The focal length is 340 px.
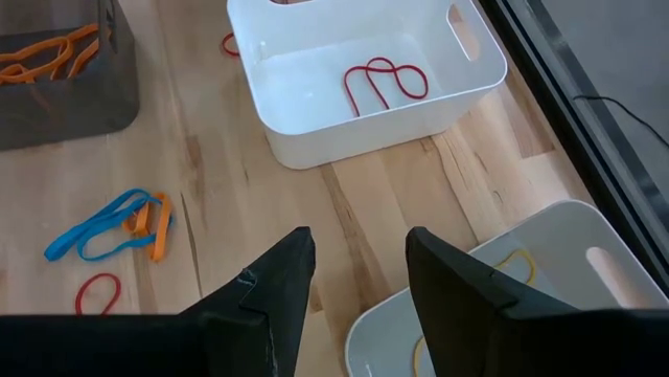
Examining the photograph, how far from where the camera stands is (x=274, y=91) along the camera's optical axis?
0.323 m

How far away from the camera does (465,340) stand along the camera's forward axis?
71mm

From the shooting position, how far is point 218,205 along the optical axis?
0.285m

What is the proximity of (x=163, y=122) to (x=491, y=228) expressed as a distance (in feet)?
1.014

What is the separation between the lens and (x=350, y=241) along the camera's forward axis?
0.938ft

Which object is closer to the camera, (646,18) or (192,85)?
(192,85)

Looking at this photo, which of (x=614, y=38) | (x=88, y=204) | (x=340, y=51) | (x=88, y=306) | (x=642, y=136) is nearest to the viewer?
(x=88, y=306)

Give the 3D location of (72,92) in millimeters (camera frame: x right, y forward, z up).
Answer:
(-184, 237, 66)

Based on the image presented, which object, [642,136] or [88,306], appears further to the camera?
[642,136]

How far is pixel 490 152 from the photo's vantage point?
0.329 m

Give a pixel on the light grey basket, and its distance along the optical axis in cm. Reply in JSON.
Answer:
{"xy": [564, 251], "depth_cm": 25.8}

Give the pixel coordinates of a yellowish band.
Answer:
(512, 266)

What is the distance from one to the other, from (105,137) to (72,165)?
3.4cm

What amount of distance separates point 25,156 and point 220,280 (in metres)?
0.197

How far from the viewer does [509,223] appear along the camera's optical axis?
12.00 inches

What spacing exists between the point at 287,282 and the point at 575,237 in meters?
0.253

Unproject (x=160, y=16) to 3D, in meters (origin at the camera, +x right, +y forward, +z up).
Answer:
(-0.178, 0.347, 0.174)

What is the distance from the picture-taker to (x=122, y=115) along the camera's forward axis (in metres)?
0.288

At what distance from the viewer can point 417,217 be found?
0.299 meters
